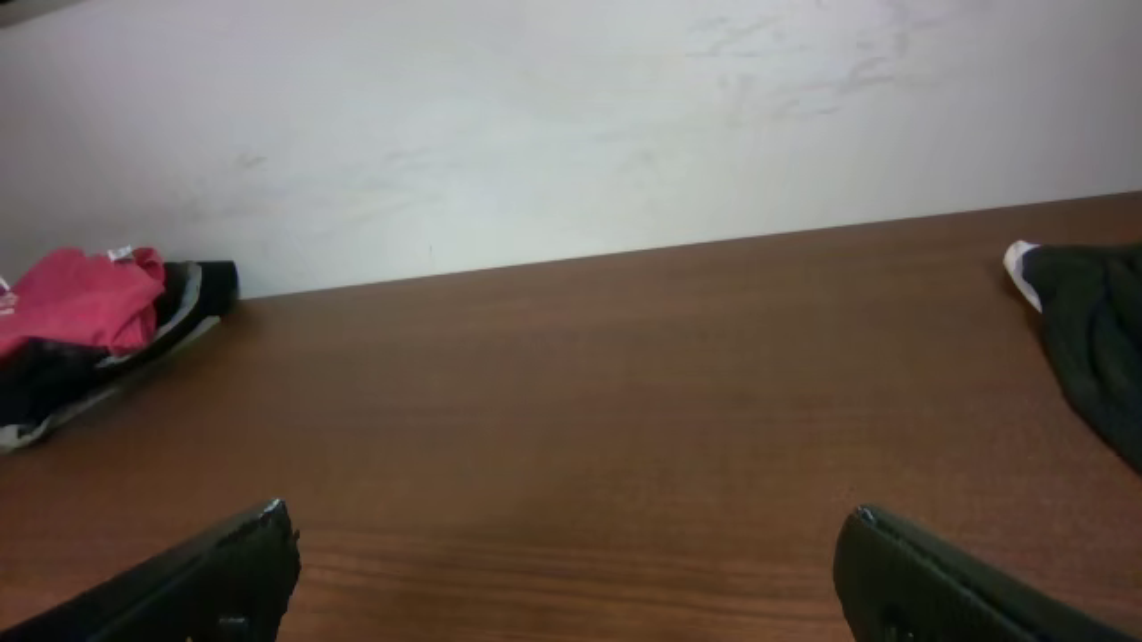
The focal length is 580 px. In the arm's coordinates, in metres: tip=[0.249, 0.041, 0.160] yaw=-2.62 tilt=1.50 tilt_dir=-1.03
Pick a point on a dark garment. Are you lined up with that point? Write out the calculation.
Dark garment: pixel (1084, 279)
Where the gripper would land if it went straight down: below the image
Offset right in the image ≈ 0.312 m
Offset up in the image ≈ 0.278 m
Image right, in the arm's axes = (cos(yaw), sin(yaw)) = (cos(-2.62), sin(-2.62)) = (-0.867, -0.498)
Image up, in the arm's axes = (-sin(yaw), cos(yaw)) = (0.498, -0.867)
Move = offset right · image right + offset up · image up = 0.312 · (-0.867, -0.498) + 0.278 · (0.498, -0.867) = (-0.132, -0.396) m
New position = tip + move = (0.249, 0.041) + (-0.132, -0.396) = (0.117, -0.355) m
Distance to move = √((-0.132)² + (-0.396)²) = 0.417 m
Lined up (within 0.02 m)? 0.417 ≥ 0.02, so no
